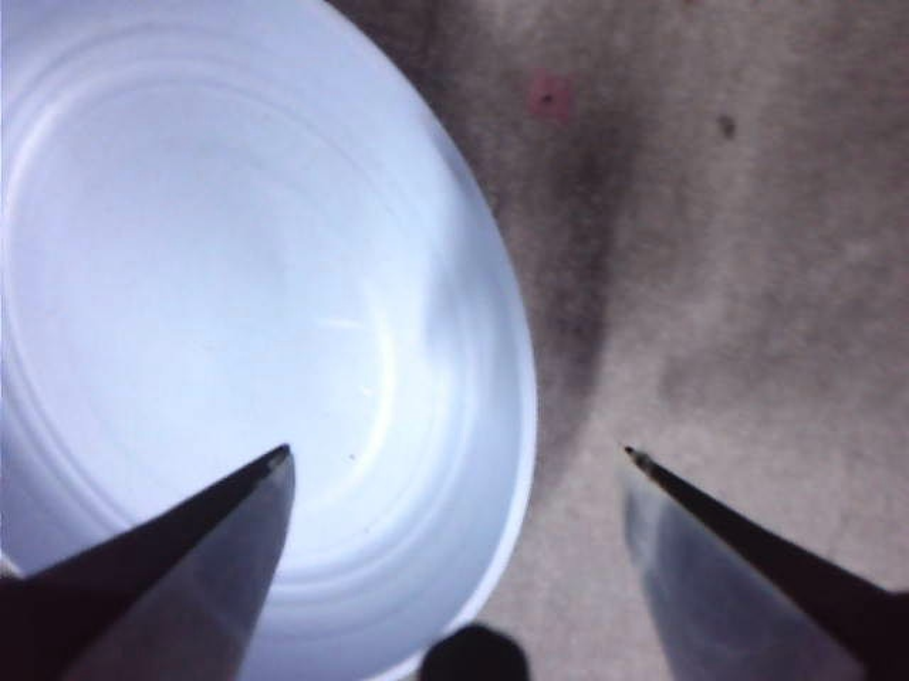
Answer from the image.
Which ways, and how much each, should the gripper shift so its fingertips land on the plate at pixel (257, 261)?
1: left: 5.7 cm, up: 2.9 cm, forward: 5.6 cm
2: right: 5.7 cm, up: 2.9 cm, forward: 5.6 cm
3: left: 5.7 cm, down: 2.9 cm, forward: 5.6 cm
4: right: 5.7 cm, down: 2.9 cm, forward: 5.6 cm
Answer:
1: left: 5.7 cm, up: 2.9 cm, forward: 5.6 cm
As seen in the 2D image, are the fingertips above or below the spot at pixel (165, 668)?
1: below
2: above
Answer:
2: above
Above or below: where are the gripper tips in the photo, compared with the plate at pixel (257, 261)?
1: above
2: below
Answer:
2: below
